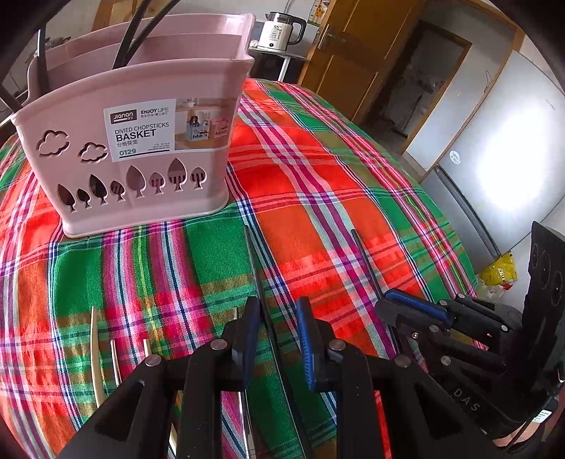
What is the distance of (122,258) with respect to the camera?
0.12 m

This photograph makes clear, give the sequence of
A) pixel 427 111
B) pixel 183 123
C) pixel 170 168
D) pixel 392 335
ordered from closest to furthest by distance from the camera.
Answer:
pixel 183 123
pixel 170 168
pixel 392 335
pixel 427 111

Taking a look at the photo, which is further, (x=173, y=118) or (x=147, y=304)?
(x=147, y=304)

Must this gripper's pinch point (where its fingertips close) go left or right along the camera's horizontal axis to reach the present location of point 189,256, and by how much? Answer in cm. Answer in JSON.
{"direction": "left", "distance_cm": 5.8}

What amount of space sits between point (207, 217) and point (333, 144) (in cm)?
21.2

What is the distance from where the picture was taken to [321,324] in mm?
94

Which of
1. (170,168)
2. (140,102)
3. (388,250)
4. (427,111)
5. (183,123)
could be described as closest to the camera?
(140,102)

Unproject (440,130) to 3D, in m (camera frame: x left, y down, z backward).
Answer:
(-1.895, -1.379, -1.744)

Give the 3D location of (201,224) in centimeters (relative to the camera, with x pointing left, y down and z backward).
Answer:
(5.6, -1.6, -14.7)

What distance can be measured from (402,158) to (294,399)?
2976 mm

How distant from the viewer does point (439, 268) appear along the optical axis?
0.663 ft

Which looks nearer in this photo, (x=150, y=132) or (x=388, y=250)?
(x=150, y=132)

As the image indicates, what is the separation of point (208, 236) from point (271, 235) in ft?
0.15

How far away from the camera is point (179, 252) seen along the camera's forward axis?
0.13 metres

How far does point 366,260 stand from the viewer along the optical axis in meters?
0.17

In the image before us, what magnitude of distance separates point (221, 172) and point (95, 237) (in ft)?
0.35

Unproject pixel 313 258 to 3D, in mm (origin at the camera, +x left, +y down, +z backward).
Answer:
(-25, 9, -158)

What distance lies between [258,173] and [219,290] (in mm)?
112

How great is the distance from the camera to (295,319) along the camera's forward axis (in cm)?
13.1

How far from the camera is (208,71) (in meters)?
0.07

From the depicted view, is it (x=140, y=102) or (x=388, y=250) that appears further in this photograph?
(x=388, y=250)

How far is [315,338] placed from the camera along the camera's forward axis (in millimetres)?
83

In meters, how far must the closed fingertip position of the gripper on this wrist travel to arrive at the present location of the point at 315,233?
0.07

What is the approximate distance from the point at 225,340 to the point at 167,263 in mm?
70

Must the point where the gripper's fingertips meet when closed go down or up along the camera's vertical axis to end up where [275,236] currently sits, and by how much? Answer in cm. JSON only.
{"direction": "up", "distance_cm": 4.3}

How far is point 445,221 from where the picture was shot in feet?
0.85

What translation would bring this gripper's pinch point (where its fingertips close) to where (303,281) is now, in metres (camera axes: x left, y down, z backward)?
(-0.016, -0.012, -0.016)
